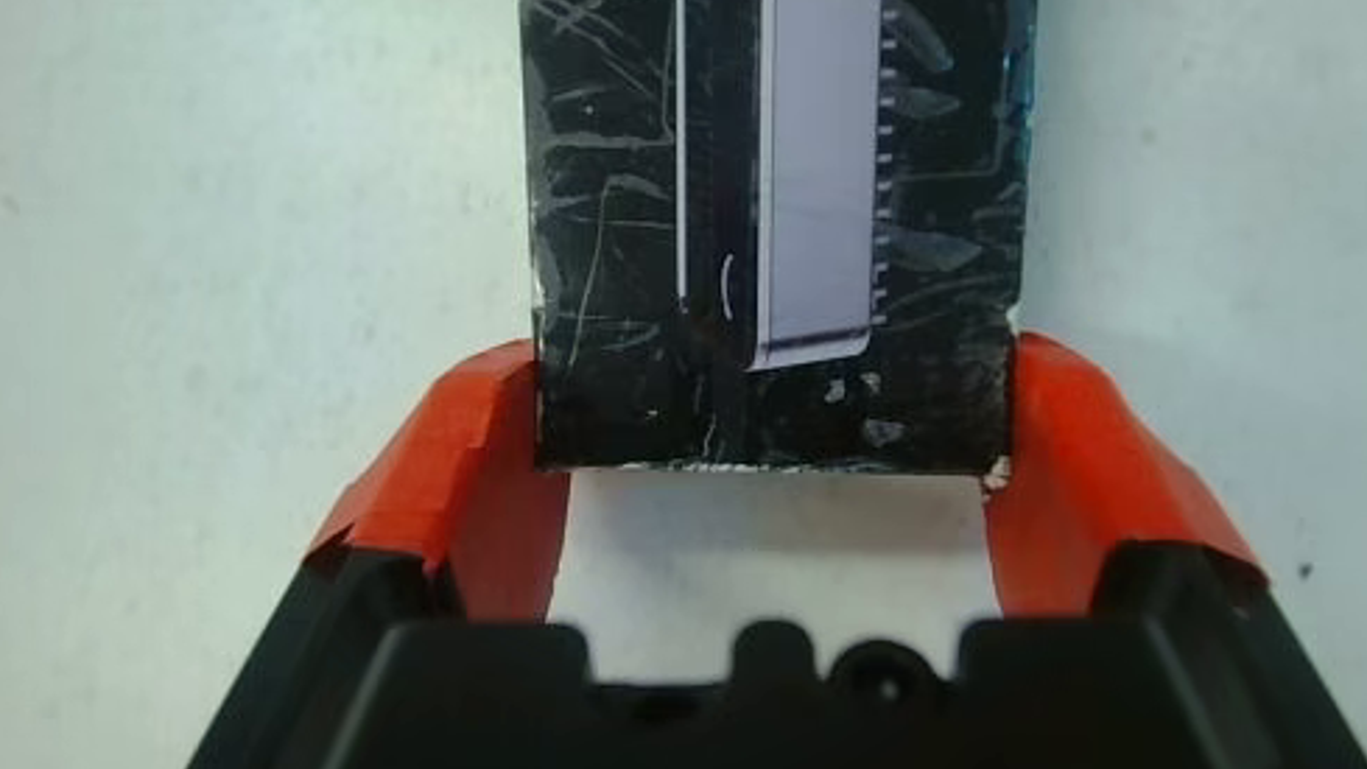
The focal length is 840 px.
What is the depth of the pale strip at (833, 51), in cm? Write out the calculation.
Actual span ≈ 1.3 cm
Endpoints: (763, 50), (877, 52)
Span in pixels = sqrt((877 - 763)^2 + (52 - 50)^2) = 114 px
Distance from the camera = focal length * actual span / span in pixels = 840 * 1.3 / 114 = 9.6 cm
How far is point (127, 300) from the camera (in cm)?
13.0
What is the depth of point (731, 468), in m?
0.103
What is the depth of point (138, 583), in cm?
12.7
